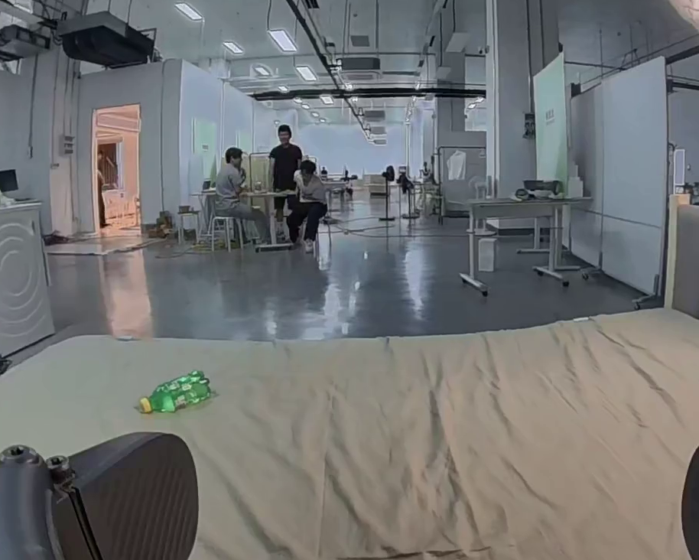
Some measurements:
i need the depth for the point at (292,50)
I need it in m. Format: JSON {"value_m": 7.22}
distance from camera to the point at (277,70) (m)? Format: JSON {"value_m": 7.51}
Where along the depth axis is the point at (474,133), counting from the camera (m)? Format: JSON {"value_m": 7.14}
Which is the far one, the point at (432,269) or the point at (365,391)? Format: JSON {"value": "point at (432,269)"}
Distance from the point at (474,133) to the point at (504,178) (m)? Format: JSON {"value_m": 1.72}
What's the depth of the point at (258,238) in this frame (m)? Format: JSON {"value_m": 5.74}
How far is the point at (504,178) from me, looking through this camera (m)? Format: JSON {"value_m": 5.85}
